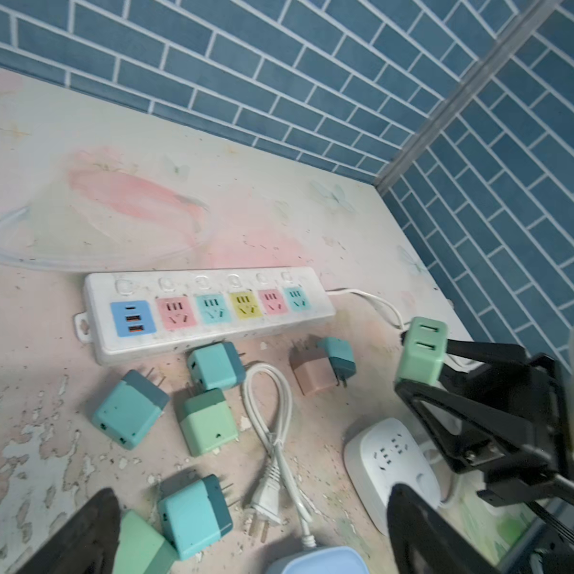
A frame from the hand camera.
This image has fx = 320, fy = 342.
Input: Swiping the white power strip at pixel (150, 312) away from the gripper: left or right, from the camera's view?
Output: left
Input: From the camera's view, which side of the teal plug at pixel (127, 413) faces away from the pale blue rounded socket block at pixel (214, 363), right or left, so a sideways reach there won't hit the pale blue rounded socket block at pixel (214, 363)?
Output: left
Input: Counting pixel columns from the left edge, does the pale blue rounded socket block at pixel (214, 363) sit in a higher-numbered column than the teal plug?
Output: yes
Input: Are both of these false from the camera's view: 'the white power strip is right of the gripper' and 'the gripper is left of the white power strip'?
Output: yes
